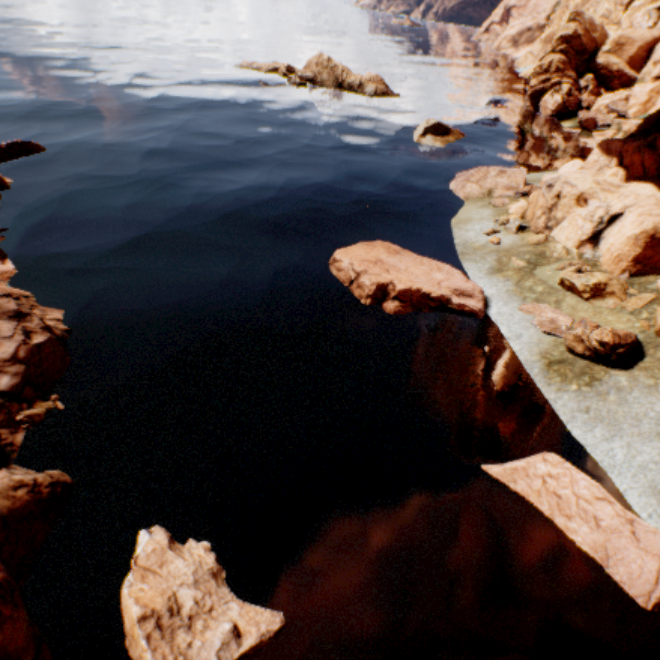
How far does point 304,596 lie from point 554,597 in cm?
420

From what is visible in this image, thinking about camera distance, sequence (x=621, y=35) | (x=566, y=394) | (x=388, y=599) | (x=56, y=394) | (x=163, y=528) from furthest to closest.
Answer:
(x=621, y=35) → (x=566, y=394) → (x=56, y=394) → (x=163, y=528) → (x=388, y=599)

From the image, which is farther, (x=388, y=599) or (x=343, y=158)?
(x=343, y=158)

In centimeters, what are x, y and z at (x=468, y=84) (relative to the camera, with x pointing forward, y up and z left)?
(5339, 2822, -1591)

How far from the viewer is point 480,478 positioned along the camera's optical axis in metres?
10.0

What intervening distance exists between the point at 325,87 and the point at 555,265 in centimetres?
3506

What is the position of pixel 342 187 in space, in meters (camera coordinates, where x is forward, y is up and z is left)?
(22.90, 6.95, -0.61)

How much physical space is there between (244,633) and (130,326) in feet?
27.5

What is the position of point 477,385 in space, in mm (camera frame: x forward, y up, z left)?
(12352, -1396, -3810)

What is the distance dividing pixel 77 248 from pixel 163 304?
460 centimetres

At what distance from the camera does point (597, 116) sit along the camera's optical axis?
38.3 metres

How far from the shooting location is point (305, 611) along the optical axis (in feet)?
25.5

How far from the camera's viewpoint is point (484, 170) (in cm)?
2454

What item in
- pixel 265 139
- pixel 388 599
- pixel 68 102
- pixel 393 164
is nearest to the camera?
pixel 388 599

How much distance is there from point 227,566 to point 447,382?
6752mm

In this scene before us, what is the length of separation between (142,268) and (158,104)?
22464 mm

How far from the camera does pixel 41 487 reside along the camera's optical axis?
28.2 feet

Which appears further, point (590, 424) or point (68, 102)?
point (68, 102)

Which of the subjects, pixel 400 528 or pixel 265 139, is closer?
pixel 400 528

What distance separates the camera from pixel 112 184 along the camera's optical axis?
2075 cm

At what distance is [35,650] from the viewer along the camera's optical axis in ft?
22.9

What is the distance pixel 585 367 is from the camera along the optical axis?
12490 mm

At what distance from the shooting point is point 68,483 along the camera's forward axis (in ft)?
29.9
